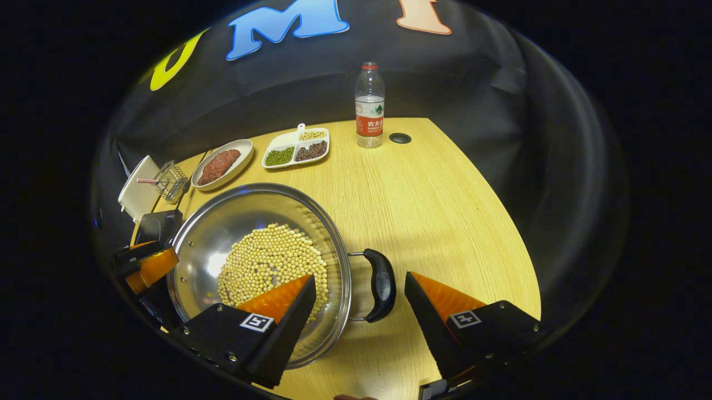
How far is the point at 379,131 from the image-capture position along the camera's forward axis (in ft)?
1.17

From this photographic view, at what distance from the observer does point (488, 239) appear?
21.8cm

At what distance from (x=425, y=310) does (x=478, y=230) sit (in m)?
0.20

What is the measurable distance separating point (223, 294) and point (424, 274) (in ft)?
0.90

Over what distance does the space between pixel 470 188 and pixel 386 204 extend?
6.89 inches

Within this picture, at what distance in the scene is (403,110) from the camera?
47.5 cm

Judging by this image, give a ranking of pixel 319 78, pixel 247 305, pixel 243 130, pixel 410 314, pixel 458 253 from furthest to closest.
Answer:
pixel 243 130
pixel 319 78
pixel 458 253
pixel 410 314
pixel 247 305

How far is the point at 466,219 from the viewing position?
9.68 inches

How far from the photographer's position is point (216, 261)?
0.634 ft

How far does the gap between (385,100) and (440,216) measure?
0.42 meters

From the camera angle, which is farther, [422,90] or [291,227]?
[422,90]

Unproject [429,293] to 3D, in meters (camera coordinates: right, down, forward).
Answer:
(0.051, 0.071, 0.104)

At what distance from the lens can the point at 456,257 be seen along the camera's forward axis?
0.21m

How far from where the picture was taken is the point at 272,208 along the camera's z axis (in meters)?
0.23

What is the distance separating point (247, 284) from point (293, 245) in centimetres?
9.4

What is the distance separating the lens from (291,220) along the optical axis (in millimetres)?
226

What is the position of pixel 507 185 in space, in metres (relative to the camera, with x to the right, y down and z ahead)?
(0.648, -0.094, 0.561)

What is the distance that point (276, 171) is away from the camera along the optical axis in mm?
349

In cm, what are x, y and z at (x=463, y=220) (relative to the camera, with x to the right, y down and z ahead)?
(16.7, 2.8, 24.5)

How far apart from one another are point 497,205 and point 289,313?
1.181 ft

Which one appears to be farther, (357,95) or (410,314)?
(357,95)

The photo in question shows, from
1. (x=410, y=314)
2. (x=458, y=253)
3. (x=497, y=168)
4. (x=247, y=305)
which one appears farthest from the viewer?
(x=497, y=168)

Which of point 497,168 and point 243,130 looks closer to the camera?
point 243,130
